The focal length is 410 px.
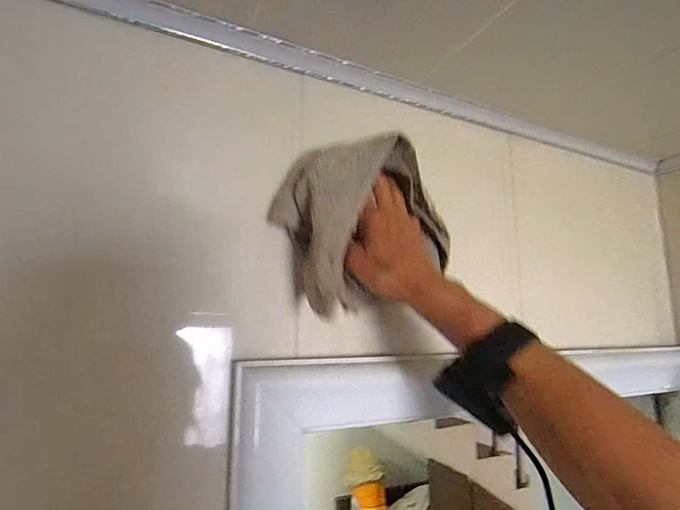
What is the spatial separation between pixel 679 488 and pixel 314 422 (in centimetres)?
24.9

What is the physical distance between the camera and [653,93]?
69.1 cm

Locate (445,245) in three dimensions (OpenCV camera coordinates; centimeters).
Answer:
(10.9, -1.0, 42.7)

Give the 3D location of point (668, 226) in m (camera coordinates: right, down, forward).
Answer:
(0.559, -0.048, 0.699)

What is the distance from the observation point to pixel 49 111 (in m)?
0.338

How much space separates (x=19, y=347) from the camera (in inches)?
13.02

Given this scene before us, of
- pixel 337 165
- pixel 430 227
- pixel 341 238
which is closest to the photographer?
pixel 341 238

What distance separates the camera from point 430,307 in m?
0.317

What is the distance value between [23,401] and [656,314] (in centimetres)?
83.6

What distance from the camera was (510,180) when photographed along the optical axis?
552 mm

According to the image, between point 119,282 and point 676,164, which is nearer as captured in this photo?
point 119,282

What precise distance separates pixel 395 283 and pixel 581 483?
0.176 meters

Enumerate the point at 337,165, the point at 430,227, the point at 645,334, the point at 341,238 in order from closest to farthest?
the point at 341,238 < the point at 337,165 < the point at 430,227 < the point at 645,334

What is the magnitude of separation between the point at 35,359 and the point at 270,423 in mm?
201

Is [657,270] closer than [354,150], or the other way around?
[354,150]

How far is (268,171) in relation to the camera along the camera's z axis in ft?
1.335

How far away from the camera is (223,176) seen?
0.401 m

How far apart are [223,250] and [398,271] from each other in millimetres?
174

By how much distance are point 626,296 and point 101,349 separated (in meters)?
0.756

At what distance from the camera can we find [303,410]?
35.7cm

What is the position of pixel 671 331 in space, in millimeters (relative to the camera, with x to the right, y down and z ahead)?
(532, 122, 660)

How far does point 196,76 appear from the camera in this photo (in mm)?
382
